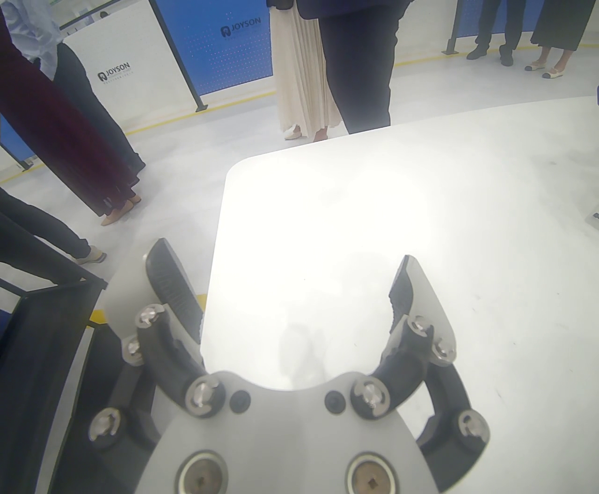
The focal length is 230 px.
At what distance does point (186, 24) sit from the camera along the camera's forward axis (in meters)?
1.998

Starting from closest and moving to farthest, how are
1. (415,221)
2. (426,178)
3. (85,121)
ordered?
(415,221) < (426,178) < (85,121)

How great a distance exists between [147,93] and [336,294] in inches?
130.53

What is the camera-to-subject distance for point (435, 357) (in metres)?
0.076

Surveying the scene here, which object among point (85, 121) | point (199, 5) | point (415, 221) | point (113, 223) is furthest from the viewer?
point (199, 5)

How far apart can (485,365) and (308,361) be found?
162mm

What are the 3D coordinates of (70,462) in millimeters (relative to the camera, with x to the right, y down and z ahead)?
(-656, 644, 571)

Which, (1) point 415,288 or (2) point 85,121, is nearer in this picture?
(1) point 415,288

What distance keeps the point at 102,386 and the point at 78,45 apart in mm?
3272

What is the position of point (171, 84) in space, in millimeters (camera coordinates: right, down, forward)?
(-1326, -1820, 2401)

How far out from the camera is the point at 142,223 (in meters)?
1.463

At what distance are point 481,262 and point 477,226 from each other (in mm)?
54

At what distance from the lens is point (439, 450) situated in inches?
2.14

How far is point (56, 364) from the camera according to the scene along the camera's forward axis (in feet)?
1.939

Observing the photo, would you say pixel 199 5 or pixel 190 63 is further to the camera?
pixel 190 63

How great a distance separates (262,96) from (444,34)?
2122 millimetres

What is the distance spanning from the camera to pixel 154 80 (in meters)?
2.362

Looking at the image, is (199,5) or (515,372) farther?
(199,5)

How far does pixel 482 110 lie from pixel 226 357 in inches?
23.84

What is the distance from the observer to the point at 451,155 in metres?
0.350

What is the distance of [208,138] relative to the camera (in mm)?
2071

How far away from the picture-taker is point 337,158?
401 millimetres

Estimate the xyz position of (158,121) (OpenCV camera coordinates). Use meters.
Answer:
(-1.621, -1.536, 2.661)
